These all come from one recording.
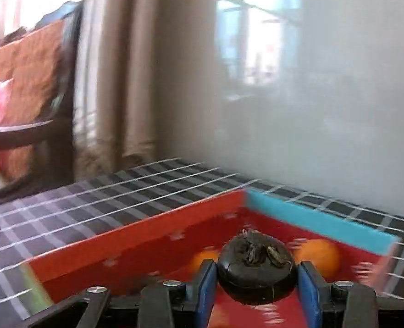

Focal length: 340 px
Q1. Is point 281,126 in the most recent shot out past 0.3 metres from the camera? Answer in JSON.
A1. {"value": true}

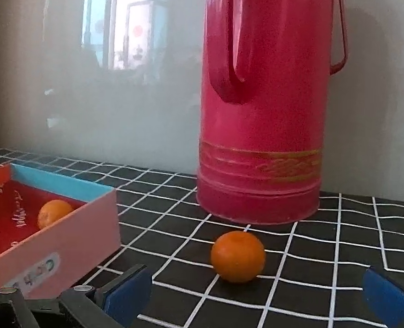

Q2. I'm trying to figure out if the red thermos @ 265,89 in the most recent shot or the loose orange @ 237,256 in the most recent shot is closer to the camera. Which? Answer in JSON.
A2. {"value": "loose orange"}

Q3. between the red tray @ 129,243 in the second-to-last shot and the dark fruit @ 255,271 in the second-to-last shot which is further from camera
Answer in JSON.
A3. {"value": "red tray"}

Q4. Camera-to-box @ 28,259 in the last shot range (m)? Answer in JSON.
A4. {"value_m": 0.201}

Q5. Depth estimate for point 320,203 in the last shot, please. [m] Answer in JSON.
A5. {"value_m": 0.400}

